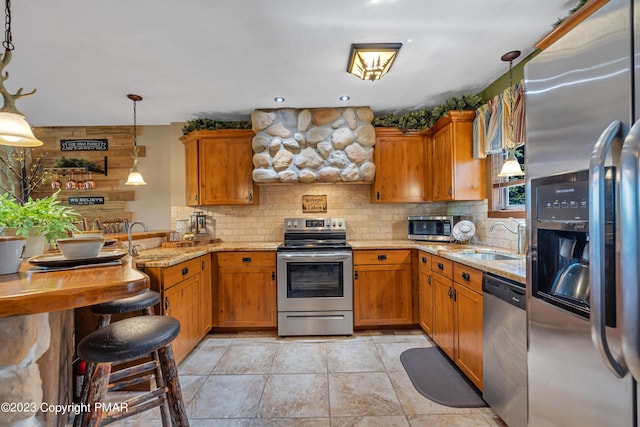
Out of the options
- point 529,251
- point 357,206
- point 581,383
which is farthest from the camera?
point 357,206

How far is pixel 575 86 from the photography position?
3.06ft

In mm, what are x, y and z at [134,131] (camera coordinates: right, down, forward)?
(-2488, -1100, 3902)

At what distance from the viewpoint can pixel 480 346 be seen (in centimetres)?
190

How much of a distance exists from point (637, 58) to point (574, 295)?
27.7 inches

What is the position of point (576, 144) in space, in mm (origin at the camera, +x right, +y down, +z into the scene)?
(822, -221, 933)

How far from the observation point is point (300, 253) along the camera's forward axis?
3047 millimetres

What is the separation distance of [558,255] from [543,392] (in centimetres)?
52

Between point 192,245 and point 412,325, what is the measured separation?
2618mm

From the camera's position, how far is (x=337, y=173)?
3389 millimetres

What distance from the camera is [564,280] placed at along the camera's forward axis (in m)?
1.01

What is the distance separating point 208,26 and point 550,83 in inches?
77.0

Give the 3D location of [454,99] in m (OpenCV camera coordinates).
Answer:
(1.41, -1.19, 3.04)

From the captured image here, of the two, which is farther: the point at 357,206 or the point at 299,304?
the point at 357,206

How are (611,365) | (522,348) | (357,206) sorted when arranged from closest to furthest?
(611,365)
(522,348)
(357,206)

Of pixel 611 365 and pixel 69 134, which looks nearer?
pixel 611 365

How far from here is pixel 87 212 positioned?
13.2 feet

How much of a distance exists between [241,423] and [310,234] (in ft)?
6.88

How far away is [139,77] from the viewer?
260cm

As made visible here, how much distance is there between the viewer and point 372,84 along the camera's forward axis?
2.77m

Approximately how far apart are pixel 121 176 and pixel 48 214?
10.9 ft

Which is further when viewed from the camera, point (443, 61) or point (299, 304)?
point (299, 304)

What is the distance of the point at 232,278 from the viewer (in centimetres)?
310
